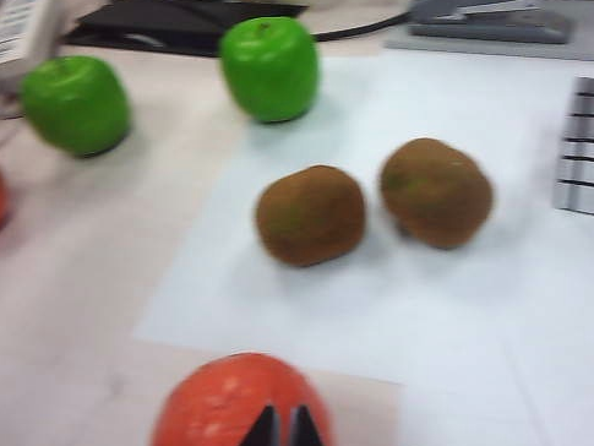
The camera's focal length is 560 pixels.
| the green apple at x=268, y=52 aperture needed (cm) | 7.1 |
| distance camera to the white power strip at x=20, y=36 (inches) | 22.1 |
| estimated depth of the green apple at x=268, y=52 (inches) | 16.0 |
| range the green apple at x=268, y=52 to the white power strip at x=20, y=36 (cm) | 31.4 |
